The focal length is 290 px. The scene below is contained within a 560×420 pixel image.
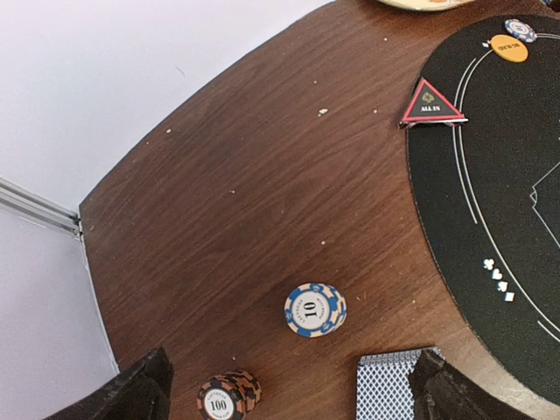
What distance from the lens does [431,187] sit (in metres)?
0.232

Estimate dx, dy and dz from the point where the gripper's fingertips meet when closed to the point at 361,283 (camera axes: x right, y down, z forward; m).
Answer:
(0.059, 0.000, 0.135)

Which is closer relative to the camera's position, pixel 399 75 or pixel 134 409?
pixel 134 409

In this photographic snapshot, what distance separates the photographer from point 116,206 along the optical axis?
0.359 meters

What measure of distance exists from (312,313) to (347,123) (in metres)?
0.186

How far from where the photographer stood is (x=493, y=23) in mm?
264

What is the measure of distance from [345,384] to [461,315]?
106 mm

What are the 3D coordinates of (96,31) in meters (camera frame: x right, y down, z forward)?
(-0.221, -0.216, 0.245)

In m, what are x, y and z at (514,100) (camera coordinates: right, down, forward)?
(0.236, -0.123, 0.228)

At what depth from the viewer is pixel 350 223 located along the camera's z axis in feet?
0.815

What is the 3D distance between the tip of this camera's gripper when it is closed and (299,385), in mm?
148

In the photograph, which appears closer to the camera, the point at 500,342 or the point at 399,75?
the point at 500,342

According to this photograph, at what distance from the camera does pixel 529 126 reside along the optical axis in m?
0.215

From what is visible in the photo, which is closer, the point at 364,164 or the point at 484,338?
the point at 484,338

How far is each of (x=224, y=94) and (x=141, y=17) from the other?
0.495 feet

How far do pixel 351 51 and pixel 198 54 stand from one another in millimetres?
204

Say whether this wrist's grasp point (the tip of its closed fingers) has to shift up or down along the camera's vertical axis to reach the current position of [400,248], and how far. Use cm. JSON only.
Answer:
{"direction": "up", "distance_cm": 2.9}

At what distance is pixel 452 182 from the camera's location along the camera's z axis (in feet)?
0.746

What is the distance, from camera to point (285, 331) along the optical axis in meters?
0.235

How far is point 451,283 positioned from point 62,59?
461 mm

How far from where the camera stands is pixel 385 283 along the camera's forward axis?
22.2 cm

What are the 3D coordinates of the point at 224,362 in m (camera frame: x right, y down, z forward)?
(-0.057, 0.131, 0.242)

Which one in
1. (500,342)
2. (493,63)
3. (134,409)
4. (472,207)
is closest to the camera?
(134,409)

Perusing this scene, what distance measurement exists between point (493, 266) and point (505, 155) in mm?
105

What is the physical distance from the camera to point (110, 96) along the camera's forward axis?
0.319 m

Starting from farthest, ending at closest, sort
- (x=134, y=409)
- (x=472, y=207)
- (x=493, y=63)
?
1. (x=493, y=63)
2. (x=472, y=207)
3. (x=134, y=409)

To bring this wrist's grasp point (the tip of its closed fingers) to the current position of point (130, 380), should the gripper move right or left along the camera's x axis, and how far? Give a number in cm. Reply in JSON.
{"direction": "left", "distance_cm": 4.7}
